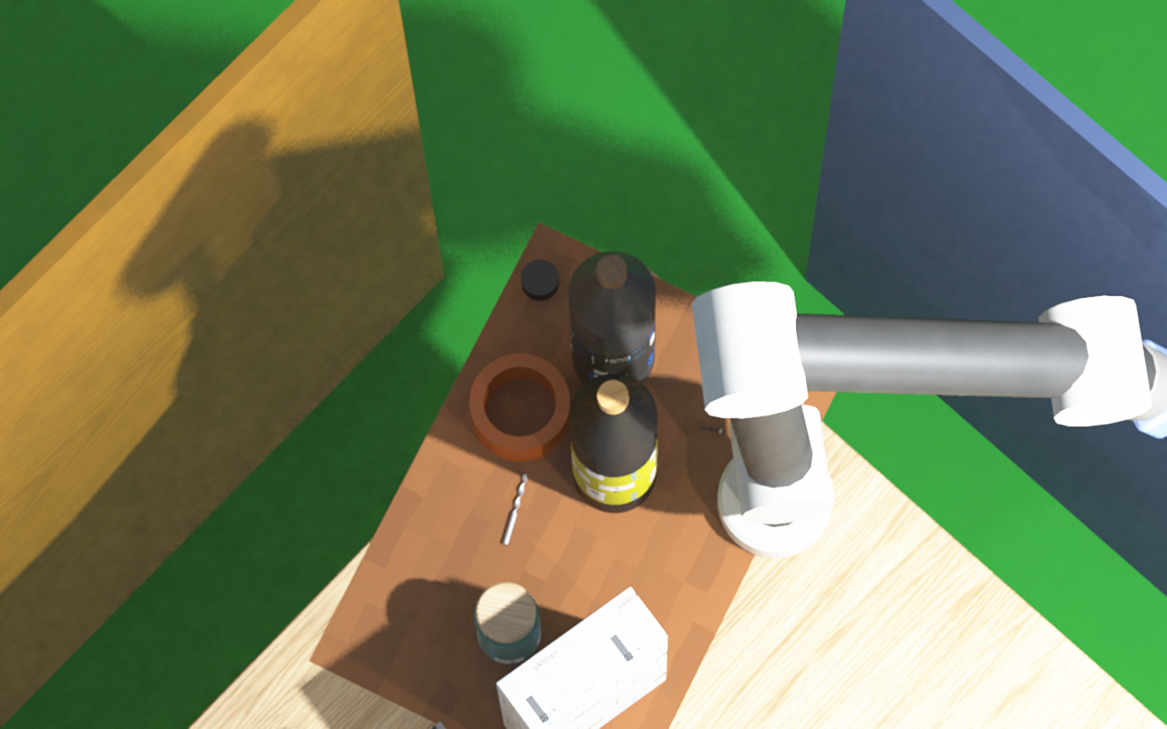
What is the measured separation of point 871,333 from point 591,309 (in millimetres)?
434

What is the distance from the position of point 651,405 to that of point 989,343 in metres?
0.420

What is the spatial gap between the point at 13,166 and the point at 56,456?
0.918m

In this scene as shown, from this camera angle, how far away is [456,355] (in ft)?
16.325

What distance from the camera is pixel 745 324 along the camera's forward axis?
3.394m

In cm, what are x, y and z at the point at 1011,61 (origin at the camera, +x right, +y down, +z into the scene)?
(42.9, -30.4, 383.3)

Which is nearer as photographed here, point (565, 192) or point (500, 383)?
point (500, 383)

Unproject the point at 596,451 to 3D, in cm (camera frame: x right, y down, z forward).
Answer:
(1.3, 8.6, 378.6)

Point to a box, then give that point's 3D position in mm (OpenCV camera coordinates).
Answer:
[588,671], at (5, 300, 3737)

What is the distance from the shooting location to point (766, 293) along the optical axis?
3406 mm

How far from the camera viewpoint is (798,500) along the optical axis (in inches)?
149.67

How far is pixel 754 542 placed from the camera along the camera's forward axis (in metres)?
3.967

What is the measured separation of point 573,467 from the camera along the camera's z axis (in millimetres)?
3969

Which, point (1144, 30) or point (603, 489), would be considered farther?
point (1144, 30)

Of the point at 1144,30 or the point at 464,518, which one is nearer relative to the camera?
the point at 464,518

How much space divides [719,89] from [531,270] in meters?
1.066

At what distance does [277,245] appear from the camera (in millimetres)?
4326

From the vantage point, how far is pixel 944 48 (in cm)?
391.4
